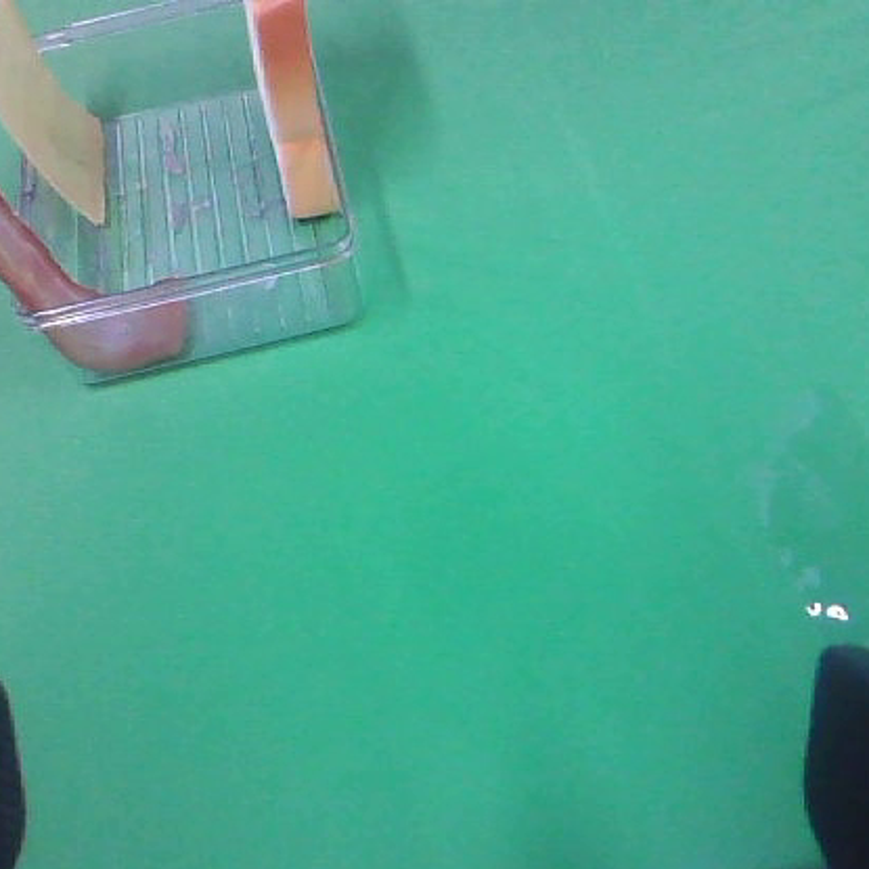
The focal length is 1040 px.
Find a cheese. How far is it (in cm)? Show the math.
Position in the image: (304, 176)
Edge pixels: (266, 111), (316, 102)
Apparent span = sqrt((316 - 266)^2 + (111 - 102)^2) = 51 px
Actual span ≈ 2.0 cm
Distance = focal length * actual span / apparent span = 1040 * 2.0 / 51 = 40.8 cm
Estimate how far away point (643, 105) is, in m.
0.481
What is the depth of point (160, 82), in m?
0.530
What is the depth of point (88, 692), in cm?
35.7
